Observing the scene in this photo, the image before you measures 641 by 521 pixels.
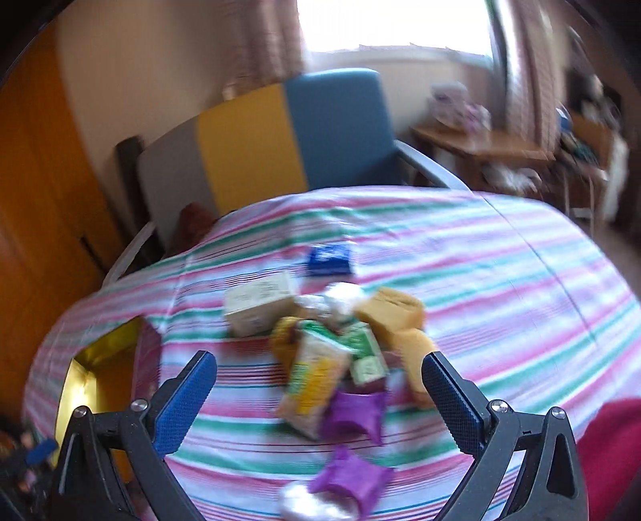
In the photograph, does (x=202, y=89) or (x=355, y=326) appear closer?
(x=355, y=326)

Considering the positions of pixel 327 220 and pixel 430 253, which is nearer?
pixel 430 253

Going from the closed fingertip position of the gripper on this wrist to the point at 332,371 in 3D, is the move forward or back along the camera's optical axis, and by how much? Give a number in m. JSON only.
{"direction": "forward", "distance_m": 0.102}

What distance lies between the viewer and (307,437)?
23.2 cm

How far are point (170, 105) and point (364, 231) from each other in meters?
1.24

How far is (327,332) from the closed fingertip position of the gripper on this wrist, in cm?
16.1

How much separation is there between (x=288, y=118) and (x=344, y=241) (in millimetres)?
658

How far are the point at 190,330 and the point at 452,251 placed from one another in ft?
1.58

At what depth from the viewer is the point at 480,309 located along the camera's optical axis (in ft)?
0.97

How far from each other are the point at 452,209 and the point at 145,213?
52.40 inches

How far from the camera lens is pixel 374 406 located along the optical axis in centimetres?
21.8

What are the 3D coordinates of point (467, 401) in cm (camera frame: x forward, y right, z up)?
(6.8, 5.3, -4.3)

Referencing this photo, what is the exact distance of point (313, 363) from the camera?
0.24m

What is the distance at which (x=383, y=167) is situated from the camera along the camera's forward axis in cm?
89.2

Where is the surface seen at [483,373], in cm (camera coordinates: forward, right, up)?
(23.1, 19.7, -11.2)

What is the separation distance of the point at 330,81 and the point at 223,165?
21.57 inches

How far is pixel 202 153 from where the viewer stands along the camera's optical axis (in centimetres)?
83.3

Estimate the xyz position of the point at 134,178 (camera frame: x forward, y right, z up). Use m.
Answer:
(0.915, -0.949, 0.519)

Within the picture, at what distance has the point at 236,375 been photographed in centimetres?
31.0

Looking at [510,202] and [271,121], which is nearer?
[510,202]

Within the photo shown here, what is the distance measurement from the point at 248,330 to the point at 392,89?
4.206ft

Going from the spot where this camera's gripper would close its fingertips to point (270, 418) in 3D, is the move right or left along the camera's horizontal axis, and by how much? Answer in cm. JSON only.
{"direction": "left", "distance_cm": 6.0}

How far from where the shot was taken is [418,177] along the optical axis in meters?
0.89

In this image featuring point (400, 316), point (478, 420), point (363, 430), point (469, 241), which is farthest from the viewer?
point (469, 241)

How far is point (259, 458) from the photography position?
0.721 ft

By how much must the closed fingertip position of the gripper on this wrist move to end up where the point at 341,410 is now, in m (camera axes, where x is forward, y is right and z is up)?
(0.086, 0.020, -0.090)

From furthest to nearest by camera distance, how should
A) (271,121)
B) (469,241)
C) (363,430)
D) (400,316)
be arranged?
(271,121) → (469,241) → (400,316) → (363,430)
